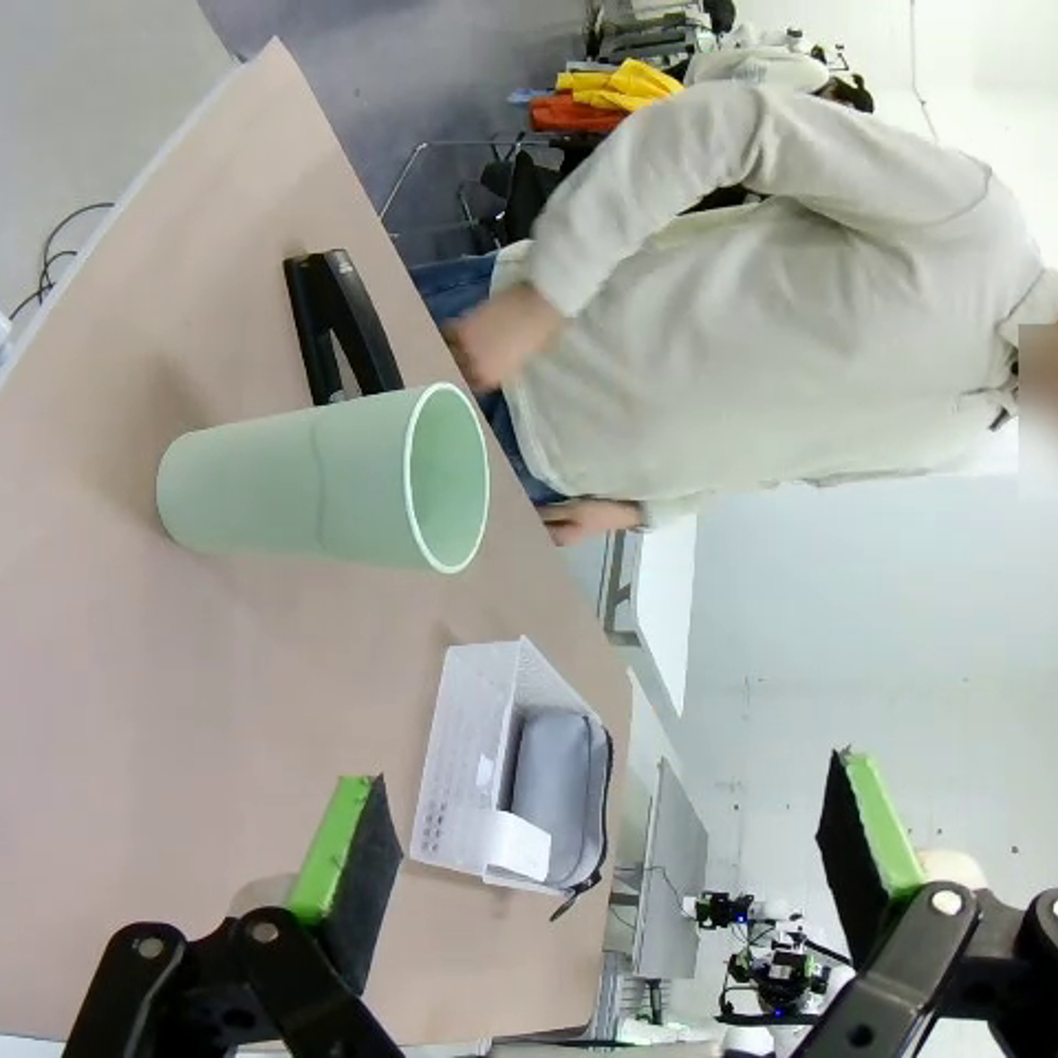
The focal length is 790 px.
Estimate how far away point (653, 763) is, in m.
2.311
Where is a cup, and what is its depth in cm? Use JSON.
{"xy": [327, 481], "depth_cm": 33.5}
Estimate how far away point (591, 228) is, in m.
0.729
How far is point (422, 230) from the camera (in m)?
2.549
